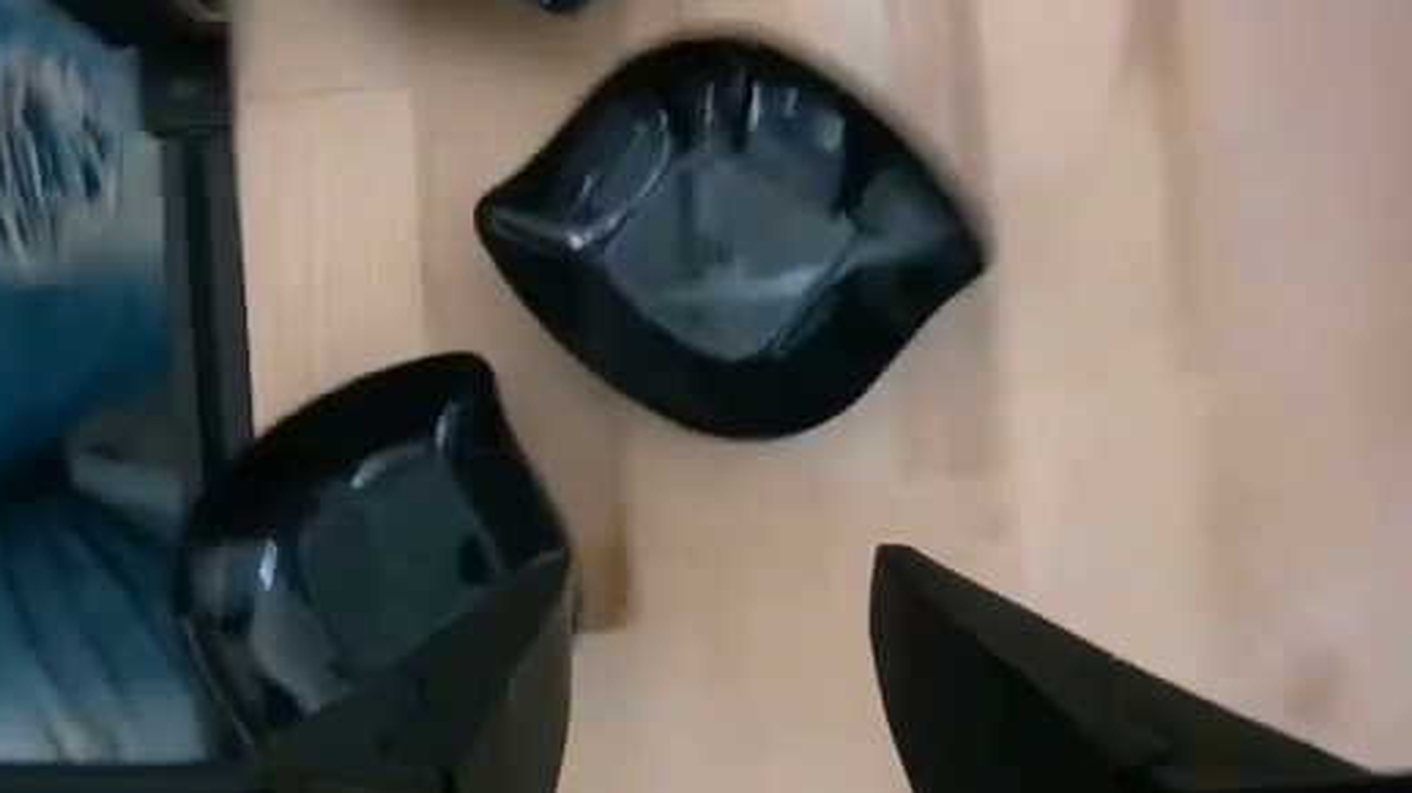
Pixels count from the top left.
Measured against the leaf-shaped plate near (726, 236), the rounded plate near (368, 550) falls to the left in the image.
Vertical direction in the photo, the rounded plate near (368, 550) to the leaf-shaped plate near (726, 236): up.
